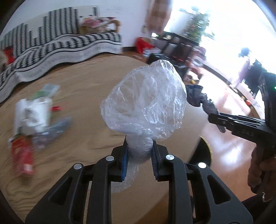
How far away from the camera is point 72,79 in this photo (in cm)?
30.4

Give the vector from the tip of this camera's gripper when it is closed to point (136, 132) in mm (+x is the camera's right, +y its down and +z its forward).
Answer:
(-2, -16, -36)

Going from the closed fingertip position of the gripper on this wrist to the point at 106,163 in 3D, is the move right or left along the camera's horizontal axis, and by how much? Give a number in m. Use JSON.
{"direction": "left", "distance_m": 0.023}

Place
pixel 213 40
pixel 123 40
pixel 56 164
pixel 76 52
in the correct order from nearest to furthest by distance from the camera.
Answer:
pixel 56 164, pixel 76 52, pixel 123 40, pixel 213 40

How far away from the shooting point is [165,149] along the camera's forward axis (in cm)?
8.9

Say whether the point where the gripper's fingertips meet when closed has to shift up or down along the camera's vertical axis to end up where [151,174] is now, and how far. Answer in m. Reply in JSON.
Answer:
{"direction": "down", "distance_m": 0.075}

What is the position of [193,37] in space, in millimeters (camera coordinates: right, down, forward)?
(1183, -1582, 1627)

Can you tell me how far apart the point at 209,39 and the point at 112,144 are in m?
3.353

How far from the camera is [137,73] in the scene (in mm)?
113

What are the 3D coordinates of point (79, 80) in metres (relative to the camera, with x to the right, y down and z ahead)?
(-0.199, -0.107, 0.306)

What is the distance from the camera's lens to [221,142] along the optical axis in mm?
782

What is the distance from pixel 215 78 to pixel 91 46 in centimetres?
278.4

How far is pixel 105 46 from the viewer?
32.62 inches

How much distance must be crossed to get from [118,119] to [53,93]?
28.5 centimetres

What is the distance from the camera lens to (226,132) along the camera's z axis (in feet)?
2.918

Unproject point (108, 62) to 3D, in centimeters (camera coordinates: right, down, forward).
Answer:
(-13.2, -21.5, 41.7)

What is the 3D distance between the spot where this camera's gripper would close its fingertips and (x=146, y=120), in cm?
4.3

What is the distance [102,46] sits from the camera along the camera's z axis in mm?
808

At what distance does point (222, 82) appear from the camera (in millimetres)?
2162

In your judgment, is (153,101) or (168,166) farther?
(153,101)

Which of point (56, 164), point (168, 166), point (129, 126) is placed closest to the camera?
point (168, 166)

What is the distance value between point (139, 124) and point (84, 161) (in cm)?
13.5

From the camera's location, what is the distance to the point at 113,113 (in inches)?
3.99

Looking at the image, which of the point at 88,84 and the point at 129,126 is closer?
the point at 129,126

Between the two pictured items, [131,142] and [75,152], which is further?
[75,152]

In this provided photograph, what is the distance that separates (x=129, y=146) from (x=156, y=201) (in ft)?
0.414

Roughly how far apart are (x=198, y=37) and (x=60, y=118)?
2678mm
